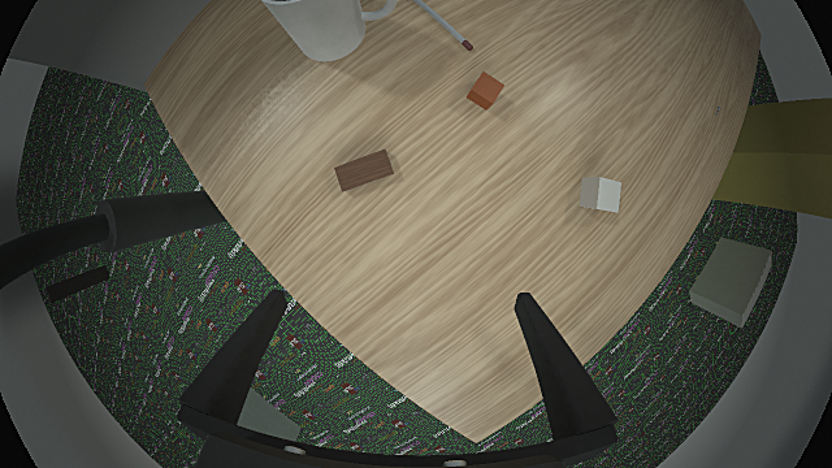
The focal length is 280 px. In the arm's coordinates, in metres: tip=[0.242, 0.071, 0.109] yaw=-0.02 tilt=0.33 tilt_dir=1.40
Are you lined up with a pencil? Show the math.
Pencil: at (445, 25)
Spot straight below the gripper: (402, 233)
Gap right in the image ≈ 0.045 m
Gap up in the image ≈ 0.228 m
Image right, in the arm's axes = (cos(yaw), sin(yaw)) = (cos(-0.02), sin(-0.02)) = (1.000, -0.020)
Image up, in the arm's axes = (-sin(yaw), cos(yaw)) = (0.020, 1.000)
Move = gap right · image right + gap up · image up = 0.045 · (1.000, -0.020) + 0.228 · (0.020, 1.000) = (0.050, 0.227) m
New position = tip + move = (0.242, 0.071) + (0.050, 0.227) = (0.292, 0.298) m
Distance to move = √(0.050² + 0.227²) = 0.232 m
Lined up (within 0.02 m)? 0.232 ≥ 0.02, so no
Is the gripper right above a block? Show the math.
Block: at (363, 170)
Spot straight below the gripper: (402, 233)
Gap right in the image ≈ -0.036 m
Gap up in the image ≈ 0.062 m
Image right, in the arm's axes = (cos(yaw), sin(yaw)) = (cos(-0.02), sin(-0.02)) = (1.000, -0.020)
Image up, in the arm's axes = (-sin(yaw), cos(yaw)) = (0.020, 1.000)
Move = gap right · image right + gap up · image up = -0.036 · (1.000, -0.020) + 0.062 · (0.020, 1.000) = (-0.035, 0.063) m
New position = tip + move = (0.242, 0.071) + (-0.035, 0.063) = (0.207, 0.134) m
Distance to move = √((-0.035)² + 0.063²) = 0.072 m
Lined up (within 0.02 m)? 0.072 ≥ 0.02, so no
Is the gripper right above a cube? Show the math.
Cube: at (485, 91)
Spot straight below the gripper: (402, 233)
Gap right in the image ≈ 0.080 m
Gap up in the image ≈ 0.141 m
Image right, in the arm's axes = (cos(yaw), sin(yaw)) = (cos(-0.02), sin(-0.02)) = (1.000, -0.020)
Image up, in the arm's axes = (-sin(yaw), cos(yaw)) = (0.020, 1.000)
Move = gap right · image right + gap up · image up = 0.080 · (1.000, -0.020) + 0.141 · (0.020, 1.000) = (0.083, 0.139) m
New position = tip + move = (0.242, 0.071) + (0.083, 0.139) = (0.325, 0.210) m
Distance to move = √(0.083² + 0.139²) = 0.162 m
Lined up (within 0.02 m)? 0.162 ≥ 0.02, so no
